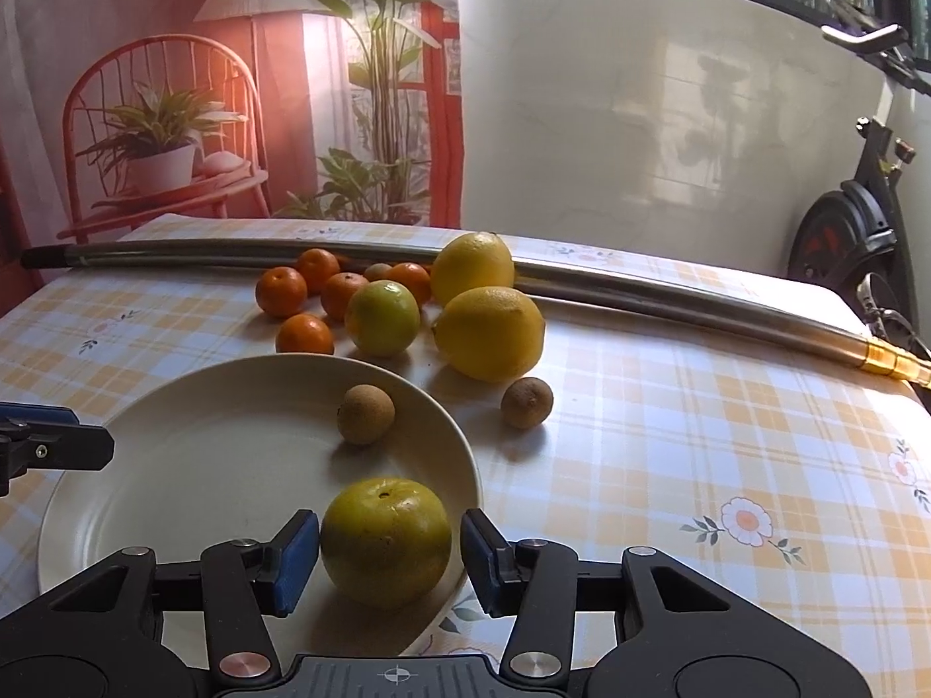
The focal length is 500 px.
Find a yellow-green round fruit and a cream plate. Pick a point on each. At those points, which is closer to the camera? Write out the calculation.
Yellow-green round fruit: at (386, 528), depth ≈ 13.1 cm
Cream plate: at (239, 445), depth ≈ 24.9 cm
Compare the depths: 13.1 < 24.9
Closer to the camera: yellow-green round fruit
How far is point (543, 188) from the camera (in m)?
1.270
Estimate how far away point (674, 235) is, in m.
1.215
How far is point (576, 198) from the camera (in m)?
1.259
